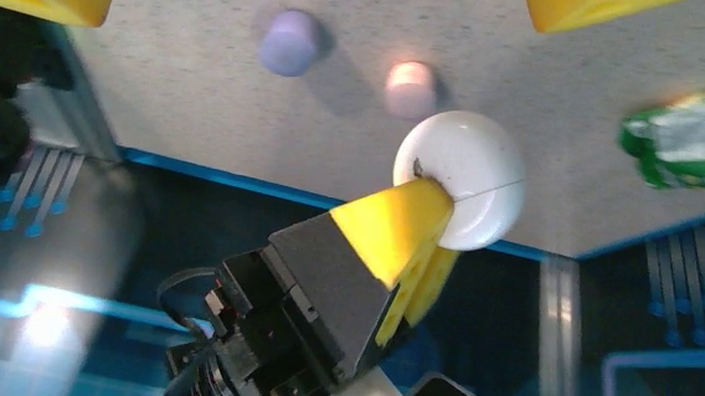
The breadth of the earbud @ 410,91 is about 4.2 cm.
